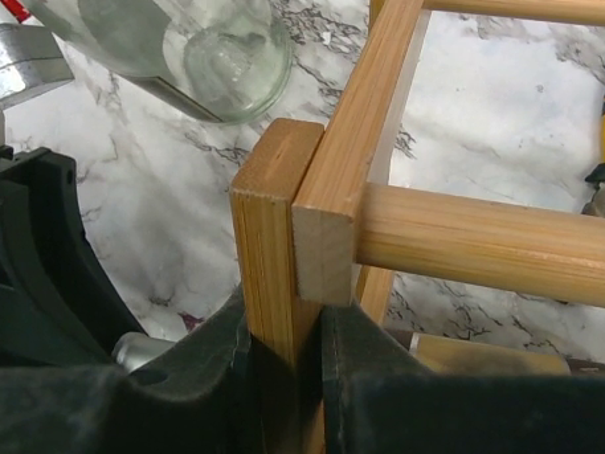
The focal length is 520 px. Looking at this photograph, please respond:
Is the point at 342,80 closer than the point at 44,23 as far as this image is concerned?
No

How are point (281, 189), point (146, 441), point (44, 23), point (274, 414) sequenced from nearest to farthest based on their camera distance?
point (146, 441)
point (281, 189)
point (274, 414)
point (44, 23)

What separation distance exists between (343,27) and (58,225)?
0.199 meters

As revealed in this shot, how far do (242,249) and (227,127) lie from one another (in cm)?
26.7

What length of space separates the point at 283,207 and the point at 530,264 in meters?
0.034

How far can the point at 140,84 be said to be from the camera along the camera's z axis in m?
0.239

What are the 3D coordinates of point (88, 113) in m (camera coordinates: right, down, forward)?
(-0.146, -0.078, 0.356)

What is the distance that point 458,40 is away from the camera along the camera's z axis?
30.0 cm

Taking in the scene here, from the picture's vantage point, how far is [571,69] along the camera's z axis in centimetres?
28.5

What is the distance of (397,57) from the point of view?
0.099 m

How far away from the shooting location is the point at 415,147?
30.3 centimetres

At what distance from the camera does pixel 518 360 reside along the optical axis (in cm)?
20.1

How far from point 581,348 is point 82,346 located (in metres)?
0.252

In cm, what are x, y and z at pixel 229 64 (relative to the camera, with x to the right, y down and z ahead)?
(-3.7, -8.4, 26.6)

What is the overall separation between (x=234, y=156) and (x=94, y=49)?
0.137m

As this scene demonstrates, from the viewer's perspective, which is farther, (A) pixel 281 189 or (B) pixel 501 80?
(B) pixel 501 80

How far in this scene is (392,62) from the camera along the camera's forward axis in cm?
9.8

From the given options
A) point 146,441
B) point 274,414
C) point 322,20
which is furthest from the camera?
point 322,20

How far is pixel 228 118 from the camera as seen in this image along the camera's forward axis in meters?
0.310

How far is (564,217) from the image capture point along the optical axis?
0.072m

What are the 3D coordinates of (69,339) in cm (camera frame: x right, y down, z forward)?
(-9.8, 4.7, 22.2)

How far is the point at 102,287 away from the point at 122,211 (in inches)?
3.87

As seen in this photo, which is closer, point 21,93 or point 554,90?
point 21,93
